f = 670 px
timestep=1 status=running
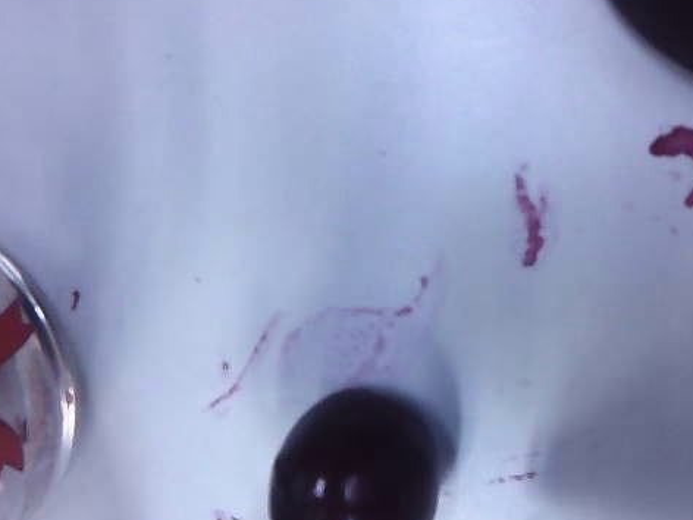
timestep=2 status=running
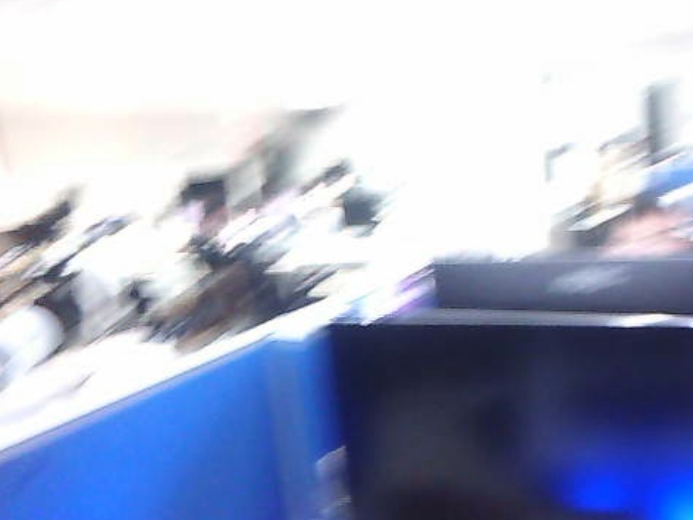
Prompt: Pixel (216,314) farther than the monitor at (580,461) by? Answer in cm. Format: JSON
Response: {"value_cm": 267.0}

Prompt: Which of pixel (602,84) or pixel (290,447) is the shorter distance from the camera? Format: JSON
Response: {"value": "pixel (290,447)"}

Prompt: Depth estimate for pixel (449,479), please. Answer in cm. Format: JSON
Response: {"value_cm": 86.2}

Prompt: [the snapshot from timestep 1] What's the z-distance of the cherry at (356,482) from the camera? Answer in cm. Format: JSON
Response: {"value_cm": 10.2}

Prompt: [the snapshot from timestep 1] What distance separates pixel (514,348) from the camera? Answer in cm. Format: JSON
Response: {"value_cm": 11.0}

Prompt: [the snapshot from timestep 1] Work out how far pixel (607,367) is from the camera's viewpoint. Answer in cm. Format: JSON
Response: {"value_cm": 10.5}

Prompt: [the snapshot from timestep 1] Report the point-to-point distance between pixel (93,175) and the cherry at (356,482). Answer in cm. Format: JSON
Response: {"value_cm": 7.9}

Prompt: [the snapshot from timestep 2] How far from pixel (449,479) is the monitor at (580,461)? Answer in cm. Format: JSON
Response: {"value_cm": 18.0}

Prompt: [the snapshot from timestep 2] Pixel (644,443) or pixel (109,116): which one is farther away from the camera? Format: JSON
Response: {"value": "pixel (109,116)"}

